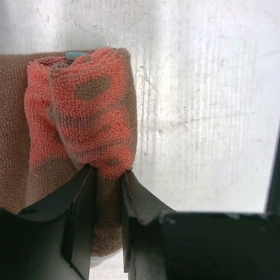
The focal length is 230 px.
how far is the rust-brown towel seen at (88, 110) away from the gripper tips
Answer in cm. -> 4.8 cm
